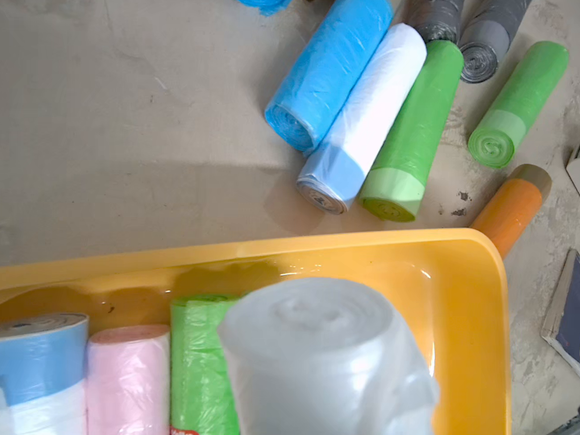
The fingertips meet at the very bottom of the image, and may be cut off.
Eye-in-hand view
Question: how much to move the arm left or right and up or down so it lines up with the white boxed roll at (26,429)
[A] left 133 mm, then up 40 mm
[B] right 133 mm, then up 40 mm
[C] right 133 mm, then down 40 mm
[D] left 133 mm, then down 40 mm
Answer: D

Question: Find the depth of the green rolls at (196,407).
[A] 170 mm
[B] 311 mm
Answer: A

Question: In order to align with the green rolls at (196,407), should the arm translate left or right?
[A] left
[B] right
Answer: A

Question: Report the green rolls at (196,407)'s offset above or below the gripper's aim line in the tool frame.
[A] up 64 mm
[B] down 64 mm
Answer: B

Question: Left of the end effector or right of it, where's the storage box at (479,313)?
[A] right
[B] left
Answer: A

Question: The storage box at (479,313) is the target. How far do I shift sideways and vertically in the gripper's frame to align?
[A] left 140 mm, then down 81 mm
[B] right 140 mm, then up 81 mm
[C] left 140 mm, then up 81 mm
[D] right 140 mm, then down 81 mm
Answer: D

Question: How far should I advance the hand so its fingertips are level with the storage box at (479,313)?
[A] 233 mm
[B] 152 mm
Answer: B

